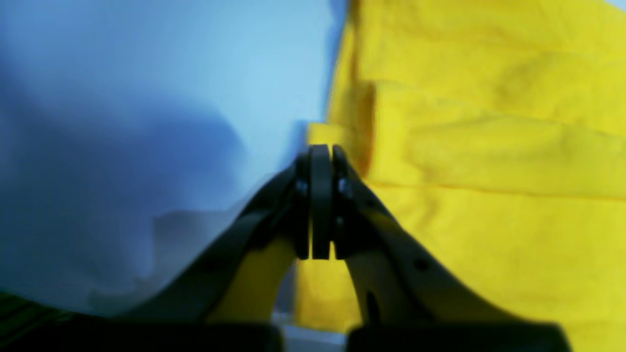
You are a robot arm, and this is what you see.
Quick one: depth of the spot at (284, 63), in cm? Reply in plain English.
Answer: Its depth is about 16.0 cm.
Guess how far the spot at (177, 171) is from the lens. [cm] Reply in plain English.
Answer: The depth is 16.7 cm.
Distance of the spot at (455, 130) from camera < 8 cm? Reply YES or NO.
Answer: NO
Say how far the spot at (52, 158) is from the spot at (183, 238). [cm] Reply in plain English.
Answer: Just about 10.5 cm.
What's the z-distance of the t-shirt at (489, 147) from the camera, in cm? Reply in plain English.
Answer: 17.1 cm.
Find the real distance, not the image one, between the t-shirt at (489, 147) and the spot at (177, 171). [cm] Reply in plain English.
Answer: 20.0 cm or so.
Let me know the depth of the spot at (85, 274). [cm] Reply in plain English.
Answer: 17.5 cm.
